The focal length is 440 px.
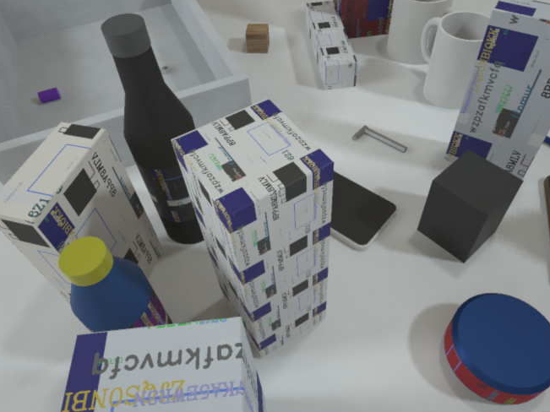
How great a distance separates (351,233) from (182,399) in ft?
0.91

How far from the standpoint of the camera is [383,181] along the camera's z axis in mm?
507

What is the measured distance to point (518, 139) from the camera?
0.45 m

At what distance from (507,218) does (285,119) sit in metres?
0.32

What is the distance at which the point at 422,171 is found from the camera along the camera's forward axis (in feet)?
1.68

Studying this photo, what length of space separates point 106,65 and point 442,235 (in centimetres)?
56.1

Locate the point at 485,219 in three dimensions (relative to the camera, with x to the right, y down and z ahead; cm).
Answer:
(18.4, 1.2, 37.7)

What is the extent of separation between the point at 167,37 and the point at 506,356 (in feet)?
2.19

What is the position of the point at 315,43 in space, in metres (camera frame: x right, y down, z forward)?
(0.062, -0.245, 0.657)

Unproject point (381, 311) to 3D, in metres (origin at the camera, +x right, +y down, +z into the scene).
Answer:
(0.100, 0.099, 0.406)

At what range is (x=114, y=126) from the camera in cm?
50.1

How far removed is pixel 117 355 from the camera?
234 mm

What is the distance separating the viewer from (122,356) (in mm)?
233

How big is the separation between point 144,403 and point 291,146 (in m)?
0.16

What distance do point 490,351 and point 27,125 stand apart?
2.029 feet

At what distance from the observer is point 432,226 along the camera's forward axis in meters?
0.44

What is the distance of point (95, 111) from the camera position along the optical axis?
621mm

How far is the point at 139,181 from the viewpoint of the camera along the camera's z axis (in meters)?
0.53
